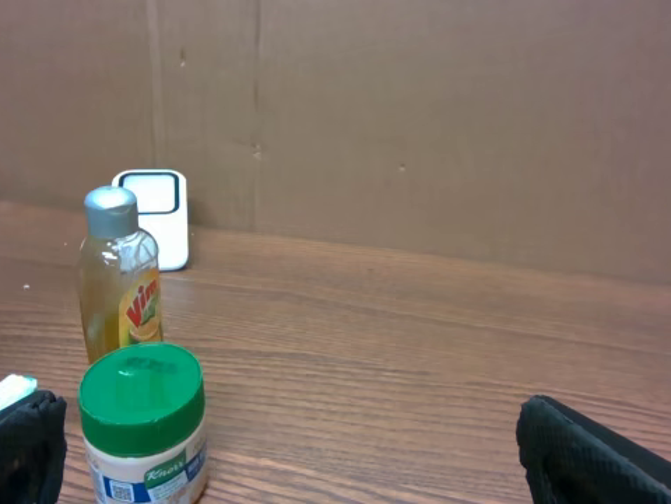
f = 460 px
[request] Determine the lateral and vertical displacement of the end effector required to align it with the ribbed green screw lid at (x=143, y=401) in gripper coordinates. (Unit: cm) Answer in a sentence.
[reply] To center the ribbed green screw lid at (x=143, y=401) on the tool axis, the gripper moves 8.3 cm left and 9.8 cm down.
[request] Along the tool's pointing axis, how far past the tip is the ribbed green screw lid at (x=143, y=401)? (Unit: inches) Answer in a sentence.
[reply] The forward distance from the fingertips along the approach axis to the ribbed green screw lid at (x=143, y=401) is 4.3 in.
